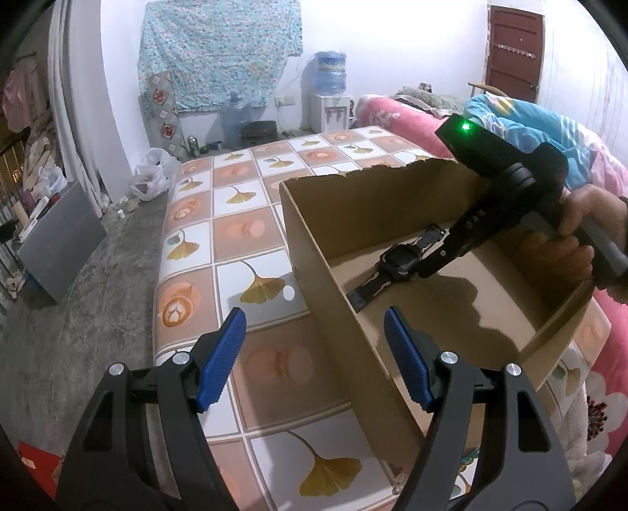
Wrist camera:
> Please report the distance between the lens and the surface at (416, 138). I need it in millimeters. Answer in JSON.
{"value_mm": 607}
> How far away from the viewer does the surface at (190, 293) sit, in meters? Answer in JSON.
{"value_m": 0.249}
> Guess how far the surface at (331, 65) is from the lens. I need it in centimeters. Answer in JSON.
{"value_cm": 146.7}
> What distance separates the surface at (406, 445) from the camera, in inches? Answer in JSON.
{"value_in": 3.3}
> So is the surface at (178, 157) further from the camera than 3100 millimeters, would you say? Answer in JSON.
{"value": false}
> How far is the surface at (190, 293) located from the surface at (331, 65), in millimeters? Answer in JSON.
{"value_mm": 1946}
